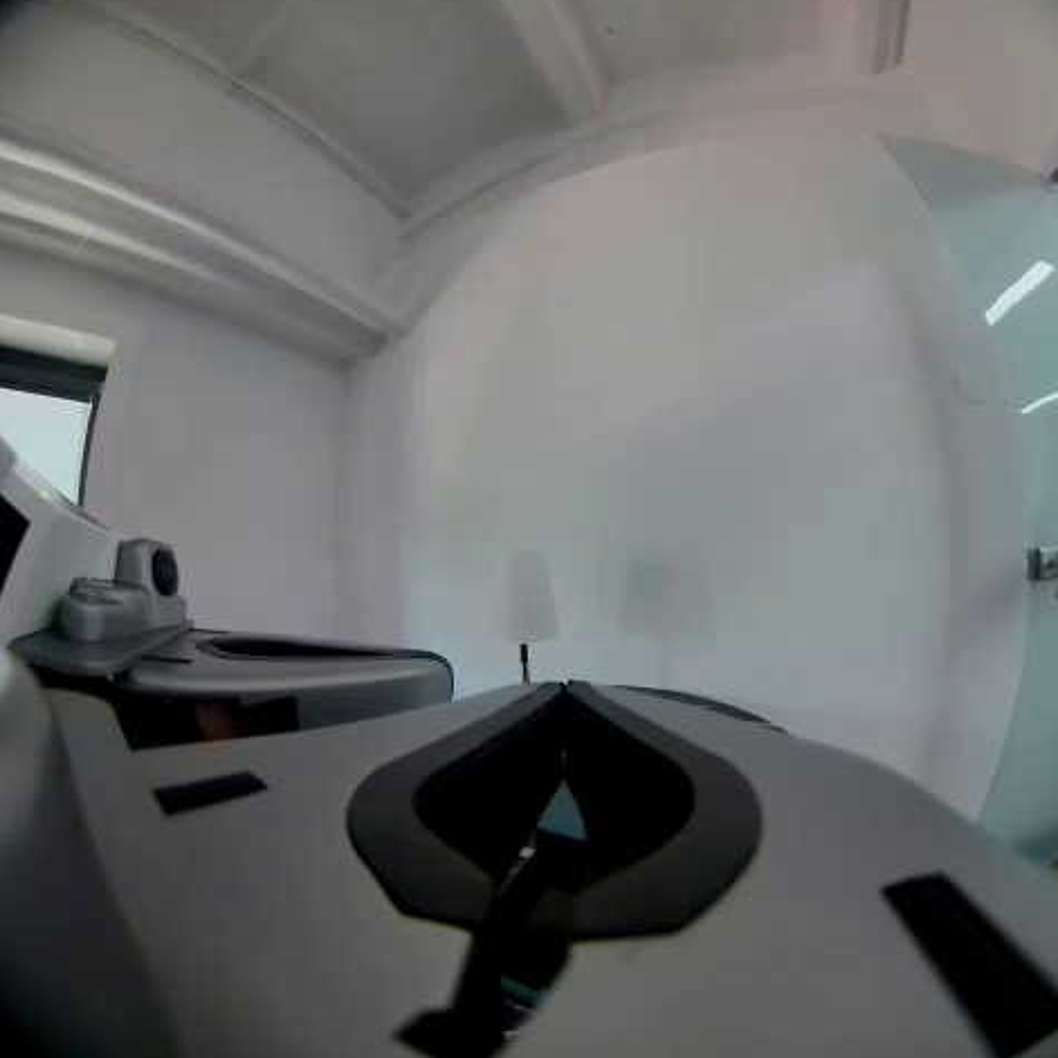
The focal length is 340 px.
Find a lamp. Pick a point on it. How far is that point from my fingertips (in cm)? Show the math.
Where the fingertips would meet: pixel (553, 679), depth ≈ 10.7 cm
Lamp: pixel (531, 614), depth ≈ 63.4 cm
Ahead = object depth - fingertip depth = 63.4 - 10.7 = 52.7 cm
Right of the fingertips ≈ -7.5 cm
Down from the fingertips ≈ 12.8 cm
Total distance = √(ahead² + right² + down²) = √(52.7² + (-7.5)² + 12.8²) = 54.7 cm
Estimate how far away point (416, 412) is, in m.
1.21
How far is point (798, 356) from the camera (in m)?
0.72
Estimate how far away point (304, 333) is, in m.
1.17
